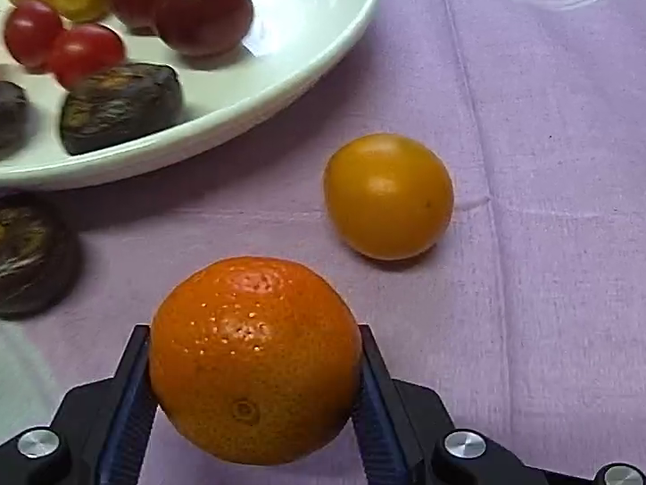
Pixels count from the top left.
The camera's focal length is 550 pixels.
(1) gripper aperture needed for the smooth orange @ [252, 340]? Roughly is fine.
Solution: Approximately 4 cm
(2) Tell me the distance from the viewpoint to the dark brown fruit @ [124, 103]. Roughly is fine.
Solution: Approximately 17 cm
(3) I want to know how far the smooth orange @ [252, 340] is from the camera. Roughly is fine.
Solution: Approximately 9 cm
